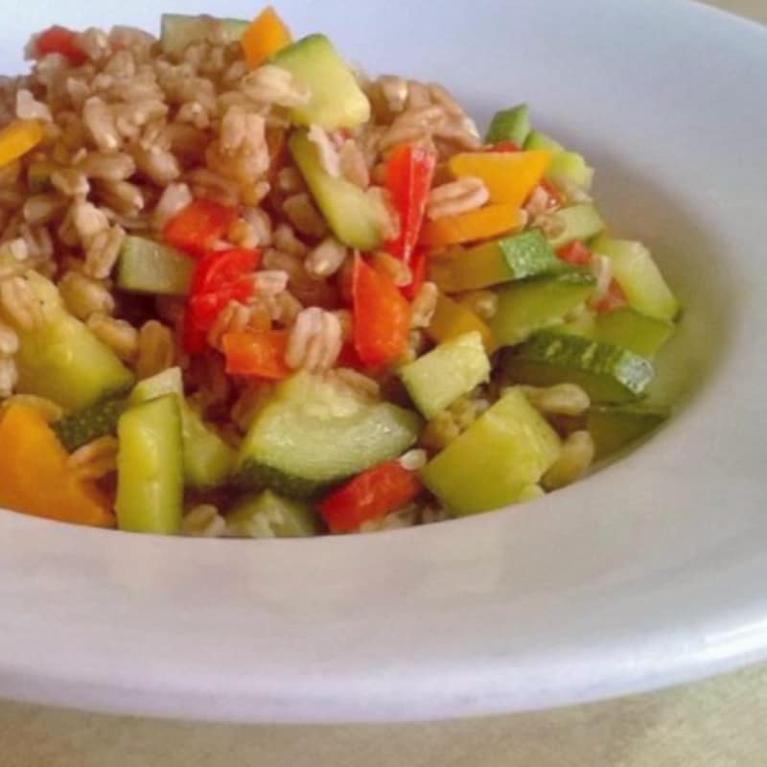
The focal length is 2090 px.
[request] For this image, determine the depth of the orange bell pepper piece at [378, 316]. Round it.
[reply] ~27 centimetres
[request] What is the distance between the camera and the yellow bell pepper piece at [504, 172]? Round it.
[reply] ~29 centimetres
[request] camera to the spot at [619, 576] distance pls
Round it.
[reply] ~23 centimetres
[request] I'd like the distance from the camera to the cooked farro grain at [559, 399]. Round it.
[reply] ~28 centimetres
[request] Distance from the spot at [619, 576] to the orange bell pepper piece at [378, 316]? Round it.
[reply] ~6 centimetres
